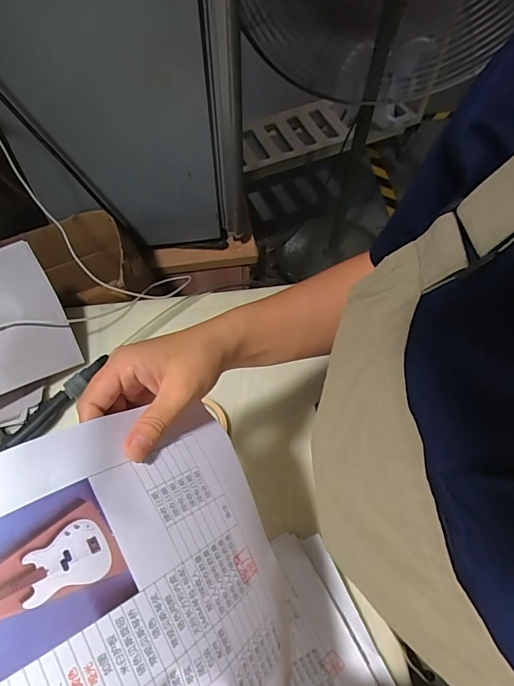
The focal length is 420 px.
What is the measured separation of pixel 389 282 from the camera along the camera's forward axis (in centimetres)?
24.3

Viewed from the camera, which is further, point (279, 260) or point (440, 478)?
point (279, 260)

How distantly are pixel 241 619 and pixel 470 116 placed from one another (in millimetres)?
287

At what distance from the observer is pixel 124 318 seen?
62.2cm

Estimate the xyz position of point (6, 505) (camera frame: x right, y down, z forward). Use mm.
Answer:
(-132, 86, 203)

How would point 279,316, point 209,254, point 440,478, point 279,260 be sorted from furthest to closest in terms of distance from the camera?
point 279,260, point 209,254, point 279,316, point 440,478

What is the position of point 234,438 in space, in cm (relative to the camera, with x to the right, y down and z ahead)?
(-3.0, 12.1, 51.6)

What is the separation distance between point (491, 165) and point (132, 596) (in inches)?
10.53

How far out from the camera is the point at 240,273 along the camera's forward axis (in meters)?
0.912

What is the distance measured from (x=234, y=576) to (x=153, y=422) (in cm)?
11.1

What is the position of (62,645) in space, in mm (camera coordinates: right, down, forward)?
(-95, 147, 183)

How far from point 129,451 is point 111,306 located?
0.430m

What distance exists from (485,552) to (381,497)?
5.4 cm

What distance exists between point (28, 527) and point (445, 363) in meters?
0.219

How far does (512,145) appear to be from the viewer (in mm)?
194

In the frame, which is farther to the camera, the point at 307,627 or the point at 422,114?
the point at 422,114

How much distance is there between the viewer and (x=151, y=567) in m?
0.222

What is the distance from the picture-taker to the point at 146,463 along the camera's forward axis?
259 millimetres

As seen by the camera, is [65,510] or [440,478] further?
[65,510]

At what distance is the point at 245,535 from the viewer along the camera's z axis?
280 mm

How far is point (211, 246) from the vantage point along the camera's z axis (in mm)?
872

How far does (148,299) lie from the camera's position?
64.5 centimetres

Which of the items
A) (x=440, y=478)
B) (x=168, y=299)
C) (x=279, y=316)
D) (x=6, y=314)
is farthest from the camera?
(x=168, y=299)
